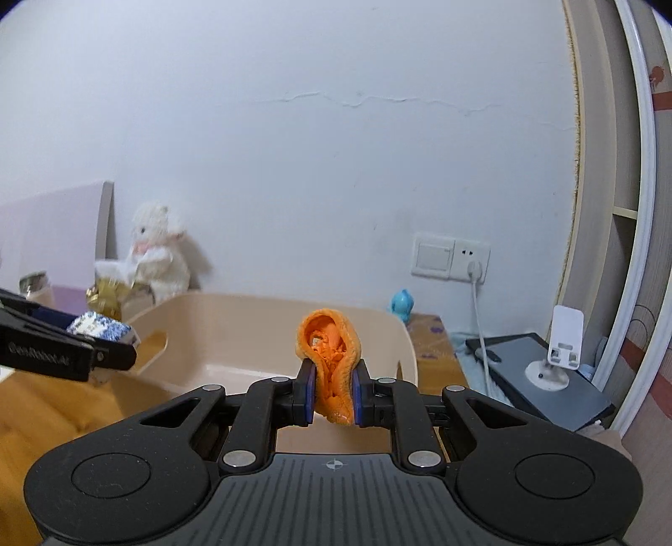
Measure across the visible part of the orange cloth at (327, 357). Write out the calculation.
Real size ~ 4.9 cm
Opposite edges: (324, 416), (331, 309)
Size in the image = sqrt((331 - 324)**2 + (416 - 309)**2) = 107 px
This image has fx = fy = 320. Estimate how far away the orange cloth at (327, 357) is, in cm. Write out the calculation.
Depth = focal length * real size / size in the image = 320 * 4.9 / 107 = 14.7 cm
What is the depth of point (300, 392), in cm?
10.0
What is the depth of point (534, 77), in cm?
47.1
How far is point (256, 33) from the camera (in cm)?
51.0
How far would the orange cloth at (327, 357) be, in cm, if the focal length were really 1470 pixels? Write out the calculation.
Depth = focal length * real size / size in the image = 1470 * 4.9 / 107 = 67.3 cm
